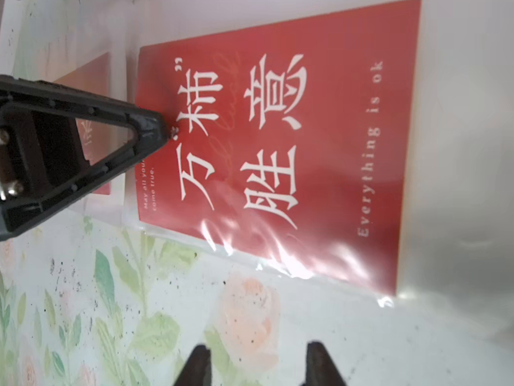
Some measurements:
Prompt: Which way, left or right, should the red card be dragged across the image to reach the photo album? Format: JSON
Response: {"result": "right"}

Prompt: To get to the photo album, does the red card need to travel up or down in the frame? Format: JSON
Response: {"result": "up"}

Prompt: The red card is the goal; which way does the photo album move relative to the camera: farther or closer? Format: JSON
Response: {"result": "farther"}

